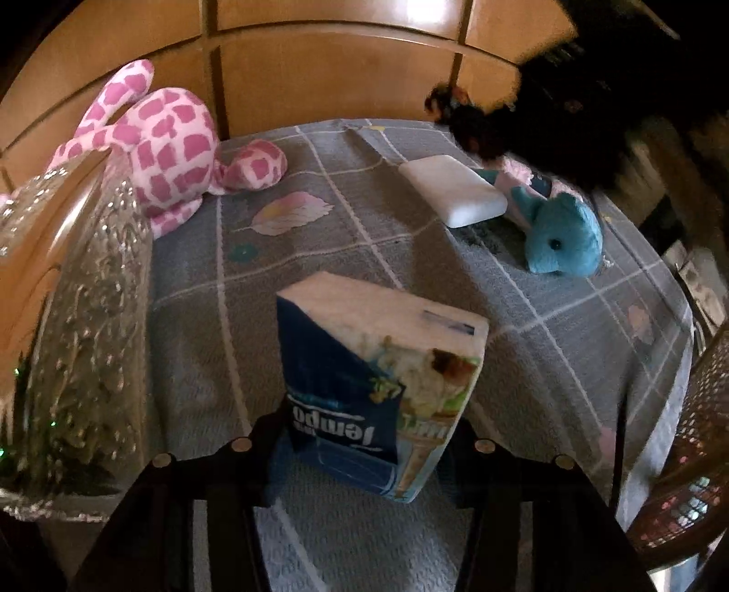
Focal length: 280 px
Depth reading at the pink-spotted plush bunny seen at (169, 146)?
Answer:
0.112 meters.
Which is nearest the camera out of the grey checked cloth seen at (410, 255) and the blue Tempo tissue pack seen at (378, 387)?
Answer:
Looks like the blue Tempo tissue pack.
Can you see whether the spot at (547, 186) or the blue plush seen at (561, 237) is farther from the camera?
Answer:
The spot at (547, 186), it's more distant.
Next: the spot at (369, 234) or the spot at (322, 334), which is closer to the camera?
Answer:
The spot at (322, 334), by the look of it.
